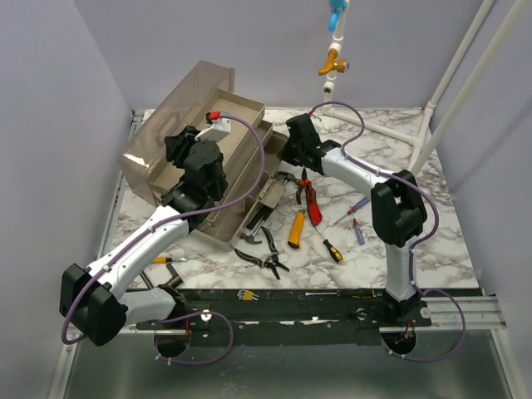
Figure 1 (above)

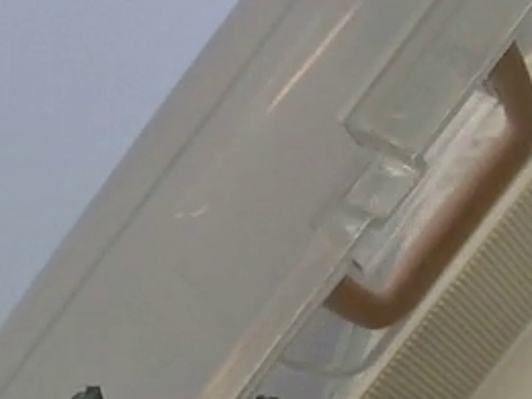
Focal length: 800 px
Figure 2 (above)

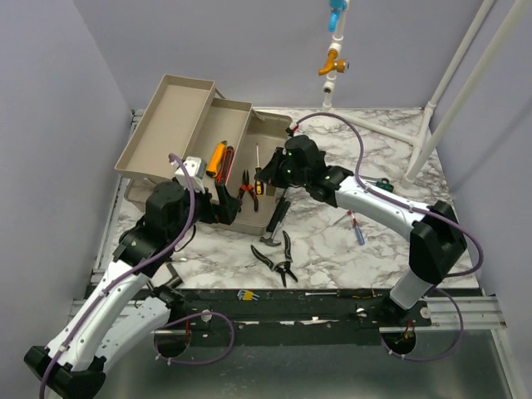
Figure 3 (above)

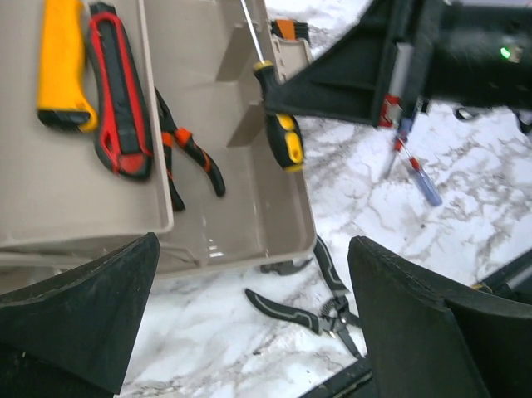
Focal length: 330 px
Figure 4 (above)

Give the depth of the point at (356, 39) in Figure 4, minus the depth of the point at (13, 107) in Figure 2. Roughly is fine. -0.26 m
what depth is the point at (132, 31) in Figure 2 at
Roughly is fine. 0.54 m
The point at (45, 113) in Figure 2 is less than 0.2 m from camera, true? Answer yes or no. no
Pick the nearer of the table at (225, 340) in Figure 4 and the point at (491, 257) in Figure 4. the table at (225, 340) in Figure 4
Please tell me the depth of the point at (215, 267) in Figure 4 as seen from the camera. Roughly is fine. 0.29 m
